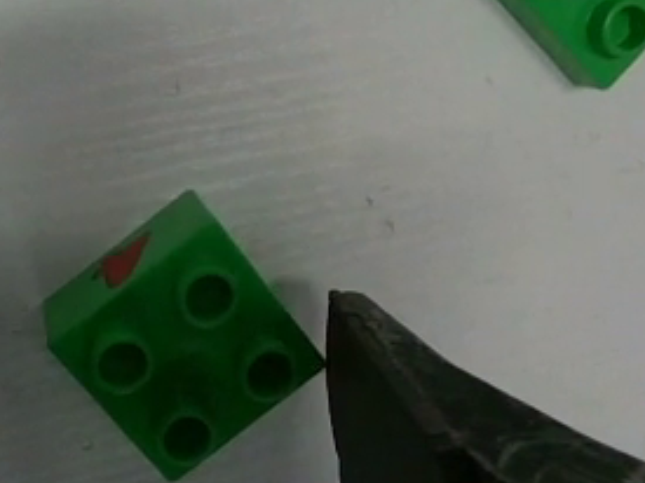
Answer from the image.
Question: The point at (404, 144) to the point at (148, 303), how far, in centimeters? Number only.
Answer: 5.5

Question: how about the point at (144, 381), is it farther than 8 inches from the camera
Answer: no

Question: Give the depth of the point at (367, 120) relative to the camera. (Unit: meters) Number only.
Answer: 0.158

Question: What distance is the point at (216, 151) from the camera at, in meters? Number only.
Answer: 0.151

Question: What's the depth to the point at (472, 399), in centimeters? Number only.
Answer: 10.0

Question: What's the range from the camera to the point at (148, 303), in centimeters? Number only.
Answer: 13.2

